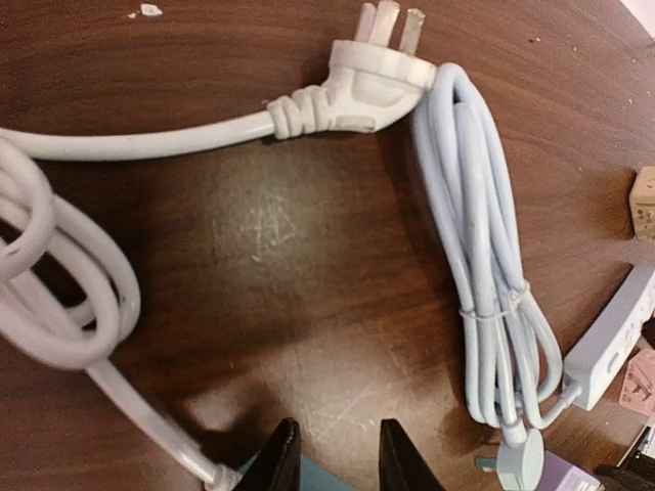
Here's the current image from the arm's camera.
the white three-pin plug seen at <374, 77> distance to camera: 0.093 metres
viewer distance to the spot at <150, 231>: 0.095 metres
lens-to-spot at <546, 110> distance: 0.171 metres
